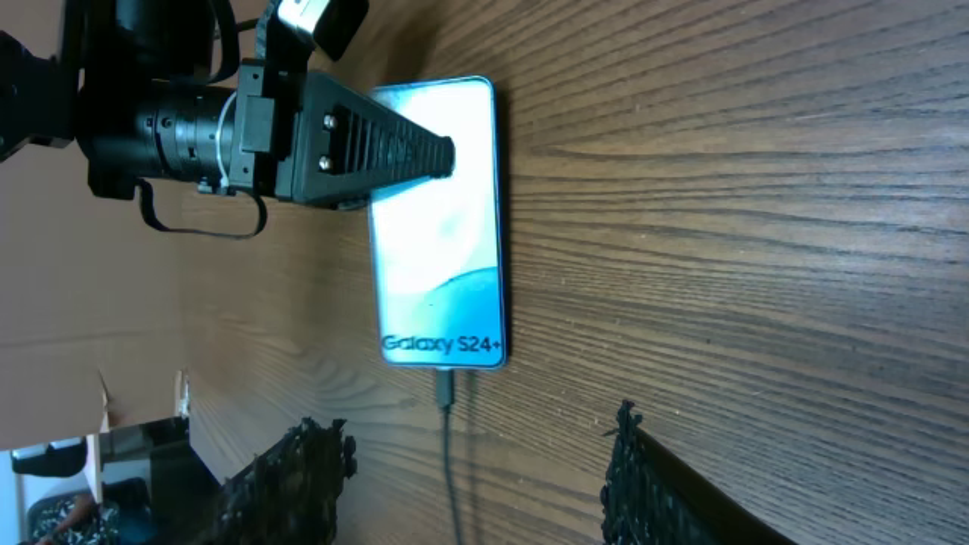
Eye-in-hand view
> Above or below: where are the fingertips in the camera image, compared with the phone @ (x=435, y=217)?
below
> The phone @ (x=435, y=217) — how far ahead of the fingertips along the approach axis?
0.188 metres
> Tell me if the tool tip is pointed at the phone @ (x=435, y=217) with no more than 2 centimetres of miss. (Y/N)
N
